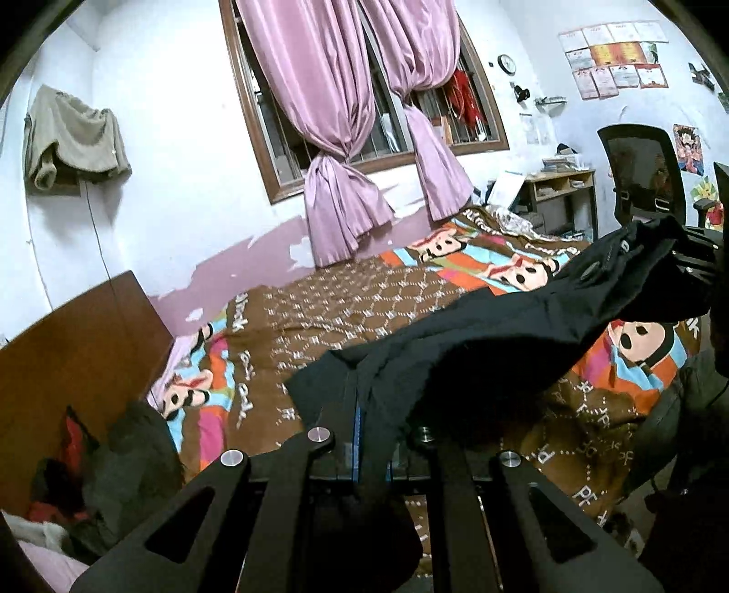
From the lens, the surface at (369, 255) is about 1.591 m away.
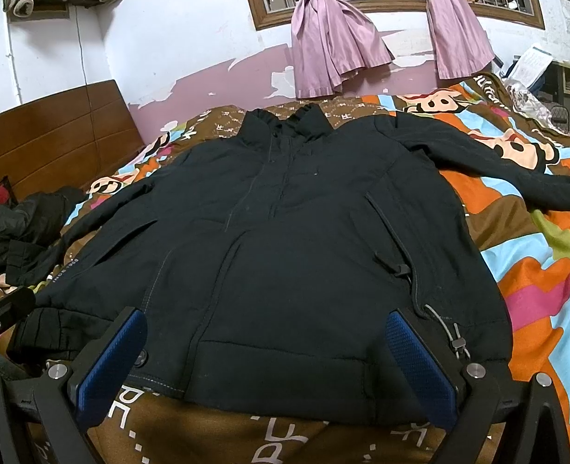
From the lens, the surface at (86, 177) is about 1.049 m away.
